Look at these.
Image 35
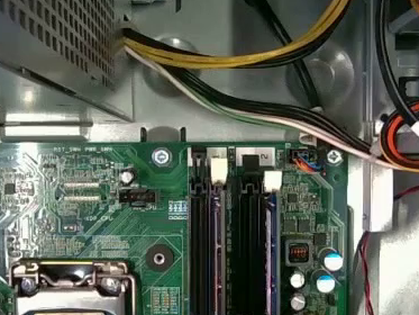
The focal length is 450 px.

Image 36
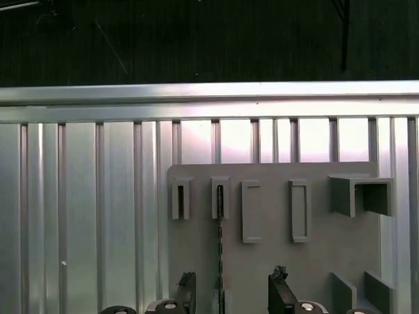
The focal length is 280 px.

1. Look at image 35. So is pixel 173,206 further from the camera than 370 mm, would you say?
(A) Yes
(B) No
(B) No
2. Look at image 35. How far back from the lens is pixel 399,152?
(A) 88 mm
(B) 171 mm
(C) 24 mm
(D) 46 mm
(B) 171 mm
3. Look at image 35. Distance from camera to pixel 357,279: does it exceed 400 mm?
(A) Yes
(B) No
(B) No
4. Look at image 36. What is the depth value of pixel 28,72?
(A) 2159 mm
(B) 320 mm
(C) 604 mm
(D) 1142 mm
(D) 1142 mm
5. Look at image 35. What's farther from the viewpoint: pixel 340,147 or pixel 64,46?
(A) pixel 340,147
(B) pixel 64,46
(A) pixel 340,147
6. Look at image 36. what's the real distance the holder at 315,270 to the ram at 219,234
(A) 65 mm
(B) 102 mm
(B) 102 mm
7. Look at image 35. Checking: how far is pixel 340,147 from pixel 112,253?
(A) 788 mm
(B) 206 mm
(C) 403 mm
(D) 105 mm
(D) 105 mm
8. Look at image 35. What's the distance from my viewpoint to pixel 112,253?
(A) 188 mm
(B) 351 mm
(A) 188 mm
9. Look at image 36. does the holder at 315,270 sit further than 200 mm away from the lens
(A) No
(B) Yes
(B) Yes
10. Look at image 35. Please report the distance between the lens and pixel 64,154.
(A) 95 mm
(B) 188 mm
(B) 188 mm
